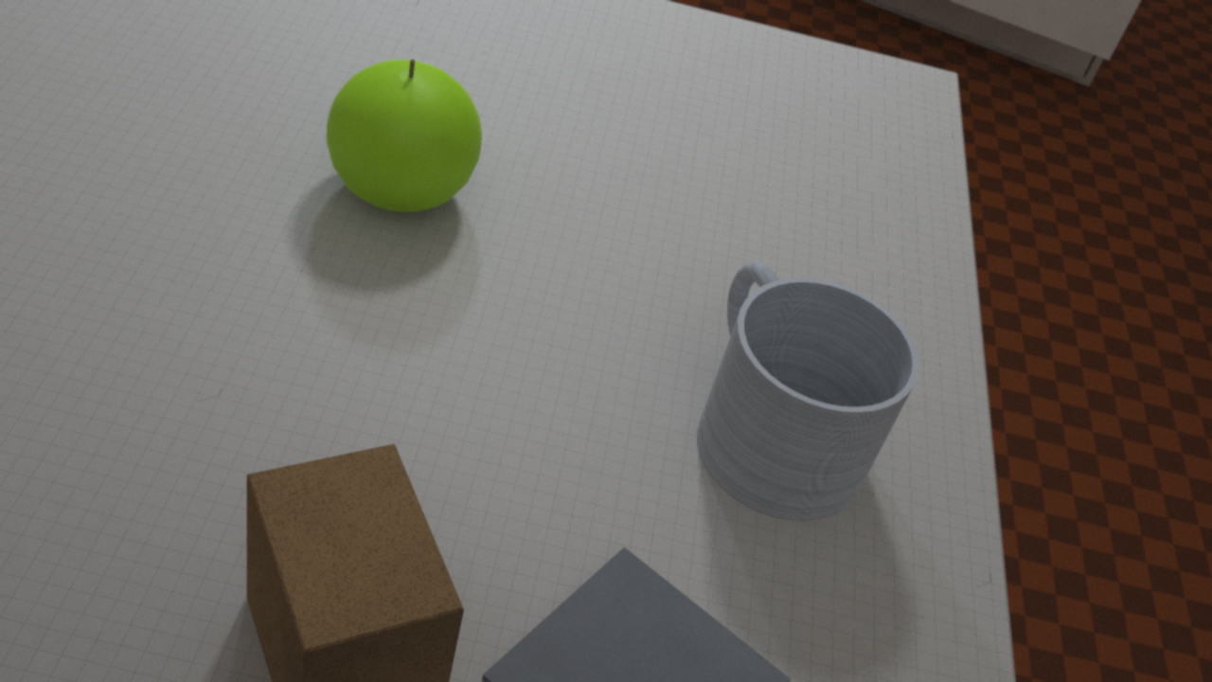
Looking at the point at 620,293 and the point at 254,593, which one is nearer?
the point at 254,593

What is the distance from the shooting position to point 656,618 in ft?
1.853

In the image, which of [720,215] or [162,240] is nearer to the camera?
[162,240]

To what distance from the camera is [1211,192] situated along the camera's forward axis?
208.4cm

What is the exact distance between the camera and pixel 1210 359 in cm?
178.1

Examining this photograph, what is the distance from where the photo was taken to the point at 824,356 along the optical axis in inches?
25.89

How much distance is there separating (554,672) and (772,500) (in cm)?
14.0

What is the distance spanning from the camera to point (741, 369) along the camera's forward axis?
0.589m

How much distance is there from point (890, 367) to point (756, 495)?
0.293ft

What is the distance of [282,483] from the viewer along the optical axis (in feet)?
1.580

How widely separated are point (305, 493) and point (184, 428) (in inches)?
5.50

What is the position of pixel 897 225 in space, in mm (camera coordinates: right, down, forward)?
(179, -71, 807)

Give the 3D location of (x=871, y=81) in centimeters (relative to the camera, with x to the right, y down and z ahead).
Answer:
(18.7, -18.2, 92.1)

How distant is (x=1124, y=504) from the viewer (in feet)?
5.097

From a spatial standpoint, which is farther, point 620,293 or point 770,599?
point 620,293

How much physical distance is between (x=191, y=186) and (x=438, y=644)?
1.142ft

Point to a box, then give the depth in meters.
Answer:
(347, 573), 0.460 meters

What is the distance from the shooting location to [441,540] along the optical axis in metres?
0.577
